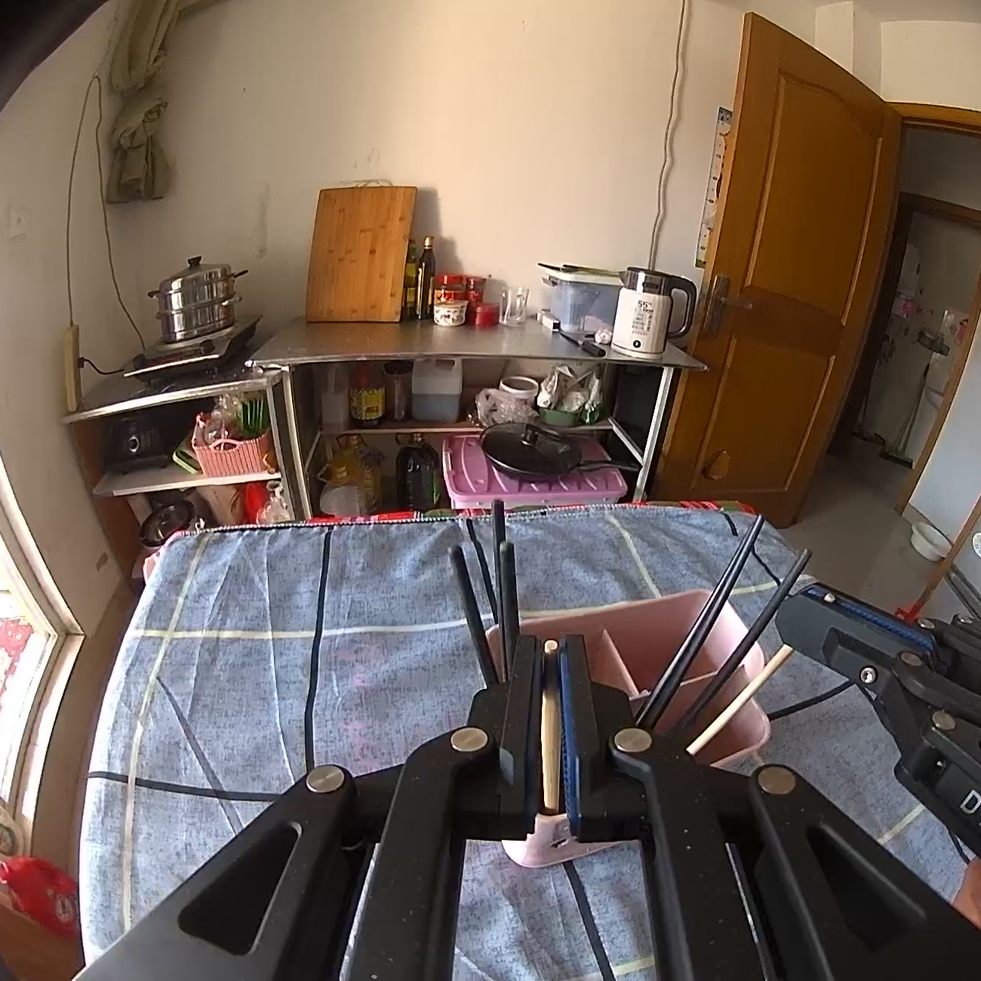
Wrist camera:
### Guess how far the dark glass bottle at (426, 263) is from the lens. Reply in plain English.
Seen from the camera, the dark glass bottle at (426, 263) lies at a depth of 120.7 centimetres.

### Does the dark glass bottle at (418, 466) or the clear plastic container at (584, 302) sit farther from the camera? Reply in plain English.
Of the two, the dark glass bottle at (418, 466) and the clear plastic container at (584, 302), the farther is the dark glass bottle.

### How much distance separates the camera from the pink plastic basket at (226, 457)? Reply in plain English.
Looking through the camera, the pink plastic basket at (226, 457) is about 97.0 centimetres away.

